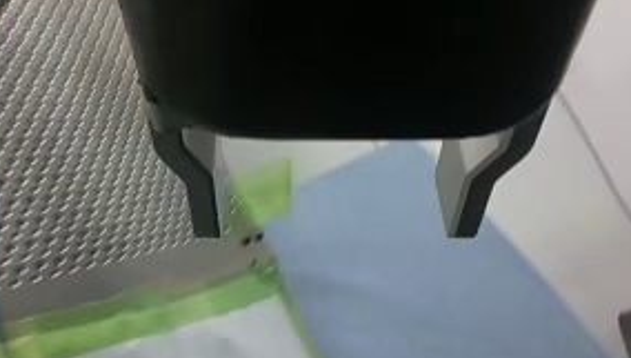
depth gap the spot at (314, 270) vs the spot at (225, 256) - 0.239 metres
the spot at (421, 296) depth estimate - 1.048 metres
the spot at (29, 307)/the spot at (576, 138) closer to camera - The spot at (29, 307)
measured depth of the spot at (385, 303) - 1.016 metres
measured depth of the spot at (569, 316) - 1.131 metres
